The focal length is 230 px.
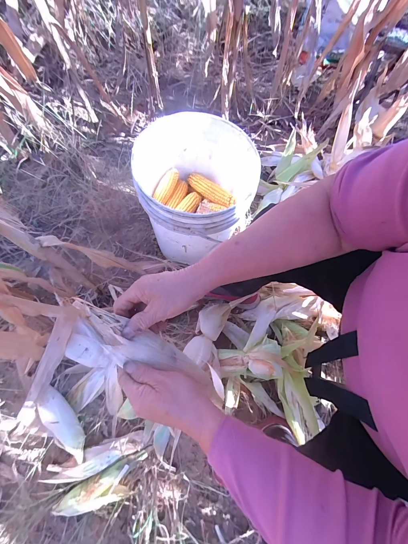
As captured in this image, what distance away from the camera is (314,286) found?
45.2 centimetres

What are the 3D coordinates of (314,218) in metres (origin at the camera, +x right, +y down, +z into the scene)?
(0.140, -0.068, 0.296)

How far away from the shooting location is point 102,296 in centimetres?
81.3

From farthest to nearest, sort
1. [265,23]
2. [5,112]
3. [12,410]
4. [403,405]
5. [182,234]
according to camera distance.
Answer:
[265,23] > [5,112] > [12,410] > [182,234] > [403,405]

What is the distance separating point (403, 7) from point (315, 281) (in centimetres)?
103.4

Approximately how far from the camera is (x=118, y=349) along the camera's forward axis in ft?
0.968

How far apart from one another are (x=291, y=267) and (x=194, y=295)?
0.481 feet

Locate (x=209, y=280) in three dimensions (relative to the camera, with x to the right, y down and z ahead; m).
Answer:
(0.007, 0.011, 0.302)

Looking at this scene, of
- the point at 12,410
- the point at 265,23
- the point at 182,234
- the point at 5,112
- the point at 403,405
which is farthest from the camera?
the point at 265,23

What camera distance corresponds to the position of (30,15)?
1.085 metres

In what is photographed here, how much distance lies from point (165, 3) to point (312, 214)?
1.518 metres

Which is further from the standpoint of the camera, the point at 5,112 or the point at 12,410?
the point at 5,112

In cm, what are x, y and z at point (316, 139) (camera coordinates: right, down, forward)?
(50.6, -59.9, 105.7)

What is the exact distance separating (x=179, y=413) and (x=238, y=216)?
2.168ft

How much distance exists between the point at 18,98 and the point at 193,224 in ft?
2.660

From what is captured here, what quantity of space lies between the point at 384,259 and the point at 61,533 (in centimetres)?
94.2

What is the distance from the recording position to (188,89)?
1.125 meters

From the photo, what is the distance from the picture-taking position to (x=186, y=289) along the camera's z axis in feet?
0.975

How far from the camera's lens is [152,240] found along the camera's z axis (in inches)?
33.92

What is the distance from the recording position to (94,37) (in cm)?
121.3

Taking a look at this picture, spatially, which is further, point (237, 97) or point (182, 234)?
point (237, 97)

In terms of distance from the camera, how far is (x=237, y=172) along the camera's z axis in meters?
0.712

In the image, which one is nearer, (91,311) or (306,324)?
(91,311)
